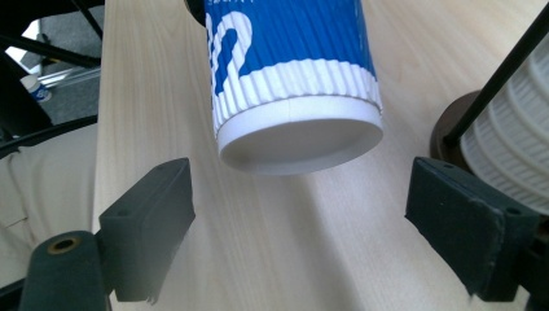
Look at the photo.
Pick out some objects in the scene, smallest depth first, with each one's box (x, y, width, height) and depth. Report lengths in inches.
- blue white paper cup: [205, 0, 177, 175], 2.9 in
- blue white paper cup: [21, 75, 31, 29], 41.6 in

